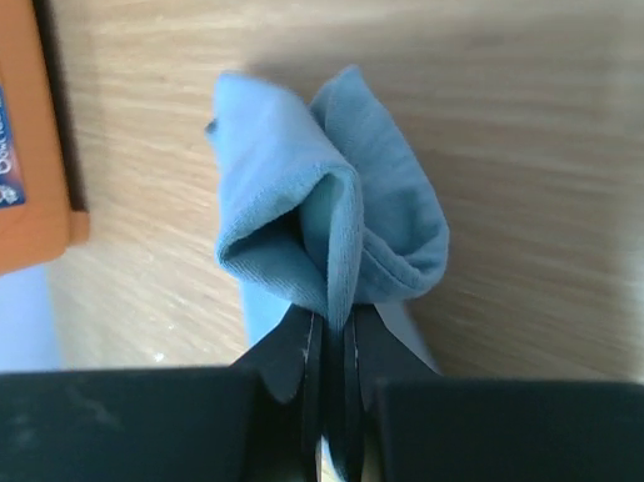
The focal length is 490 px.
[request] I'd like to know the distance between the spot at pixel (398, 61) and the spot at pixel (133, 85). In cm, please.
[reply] 28.1 cm
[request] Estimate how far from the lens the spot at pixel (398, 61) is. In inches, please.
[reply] 9.7 in
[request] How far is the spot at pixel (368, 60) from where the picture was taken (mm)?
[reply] 259 mm
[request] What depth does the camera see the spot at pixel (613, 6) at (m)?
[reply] 0.177 m
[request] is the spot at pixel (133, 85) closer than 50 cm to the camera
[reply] yes
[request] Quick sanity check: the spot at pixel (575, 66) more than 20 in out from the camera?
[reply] no
